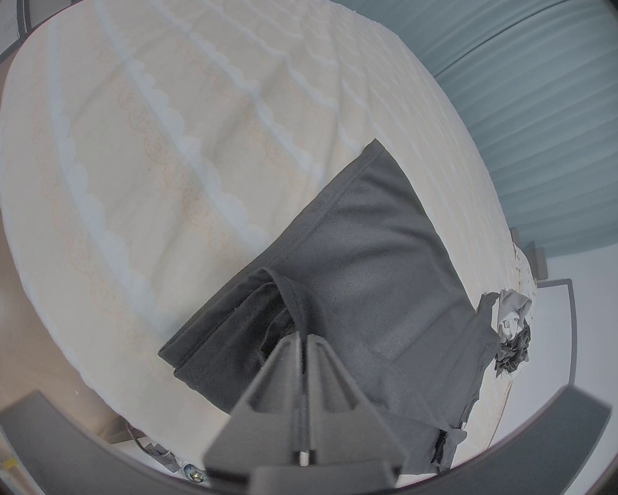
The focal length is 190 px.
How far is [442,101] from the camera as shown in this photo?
0.589 m

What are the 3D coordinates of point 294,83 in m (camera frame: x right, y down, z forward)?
(-0.015, -0.178, 0.167)

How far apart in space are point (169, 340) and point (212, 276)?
46 mm

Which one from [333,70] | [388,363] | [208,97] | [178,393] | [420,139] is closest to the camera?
[178,393]

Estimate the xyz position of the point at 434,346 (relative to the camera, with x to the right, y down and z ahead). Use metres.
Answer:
(0.164, 0.130, 0.209)

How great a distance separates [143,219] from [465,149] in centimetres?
90.8

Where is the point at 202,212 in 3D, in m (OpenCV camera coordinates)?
(-0.068, -0.022, 0.111)

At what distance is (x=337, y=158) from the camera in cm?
17.7

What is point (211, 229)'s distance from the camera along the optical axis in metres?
0.113

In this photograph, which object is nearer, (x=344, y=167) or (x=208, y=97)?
(x=208, y=97)

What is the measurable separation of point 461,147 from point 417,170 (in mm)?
482

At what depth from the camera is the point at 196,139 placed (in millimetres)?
112

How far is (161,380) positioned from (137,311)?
4.4 cm

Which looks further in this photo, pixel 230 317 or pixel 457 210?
pixel 457 210

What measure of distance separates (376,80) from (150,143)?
381 millimetres

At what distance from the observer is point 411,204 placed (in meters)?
0.215

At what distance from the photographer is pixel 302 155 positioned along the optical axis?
0.156 meters

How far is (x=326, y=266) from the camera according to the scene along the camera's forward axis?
14.2cm

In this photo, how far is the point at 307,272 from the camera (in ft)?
0.441

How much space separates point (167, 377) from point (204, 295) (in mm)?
57

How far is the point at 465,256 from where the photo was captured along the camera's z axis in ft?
1.050

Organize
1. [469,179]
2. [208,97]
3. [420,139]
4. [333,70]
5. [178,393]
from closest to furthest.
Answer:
[178,393], [208,97], [333,70], [420,139], [469,179]
